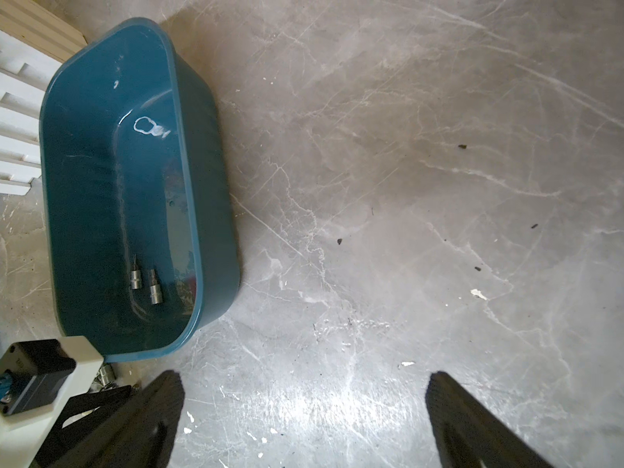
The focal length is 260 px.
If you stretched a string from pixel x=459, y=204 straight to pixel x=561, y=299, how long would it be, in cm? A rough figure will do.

The estimated distance from pixel x=561, y=299 to pixel x=459, y=204 is 8 cm.

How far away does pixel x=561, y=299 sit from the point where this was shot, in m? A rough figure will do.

From where the picture was taken, pixel x=561, y=299 is about 0.17 m away.

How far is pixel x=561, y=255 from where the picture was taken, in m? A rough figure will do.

Pixel x=561, y=255 appears at a camera distance of 0.18 m.

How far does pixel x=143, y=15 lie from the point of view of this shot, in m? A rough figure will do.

The distance from the camera to pixel x=143, y=15 is 0.29 m.

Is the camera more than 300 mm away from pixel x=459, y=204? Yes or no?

no

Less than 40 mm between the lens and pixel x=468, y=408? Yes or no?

no

